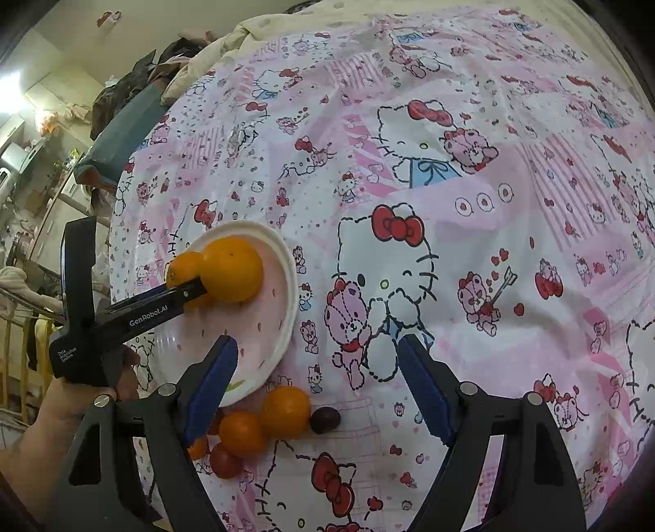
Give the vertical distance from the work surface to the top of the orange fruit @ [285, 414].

approximately 2.5 centimeters

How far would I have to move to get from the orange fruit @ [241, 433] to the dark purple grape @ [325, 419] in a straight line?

approximately 7.1 centimeters

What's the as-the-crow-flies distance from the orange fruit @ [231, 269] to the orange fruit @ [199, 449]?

approximately 18.8 centimeters

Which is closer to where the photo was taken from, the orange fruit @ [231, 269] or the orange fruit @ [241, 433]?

the orange fruit @ [241, 433]

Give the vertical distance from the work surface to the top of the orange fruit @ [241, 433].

approximately 3.1 centimeters

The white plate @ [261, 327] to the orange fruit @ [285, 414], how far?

approximately 9.1 centimeters

